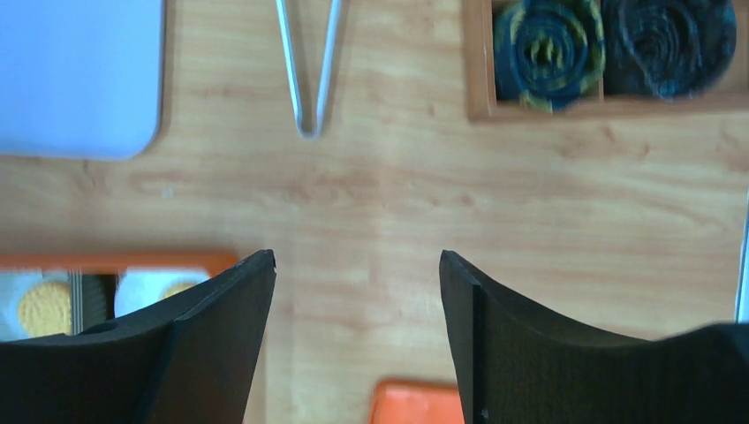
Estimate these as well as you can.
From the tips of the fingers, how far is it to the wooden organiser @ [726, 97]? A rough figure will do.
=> Roughly 0.34m.
